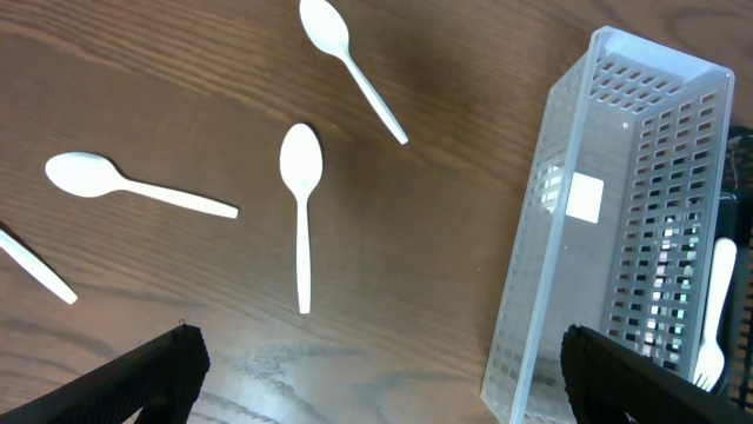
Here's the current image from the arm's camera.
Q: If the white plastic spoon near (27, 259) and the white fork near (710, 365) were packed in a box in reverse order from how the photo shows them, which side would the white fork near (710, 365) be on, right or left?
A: left
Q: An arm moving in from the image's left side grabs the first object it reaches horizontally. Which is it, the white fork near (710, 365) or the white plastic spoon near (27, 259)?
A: the white plastic spoon
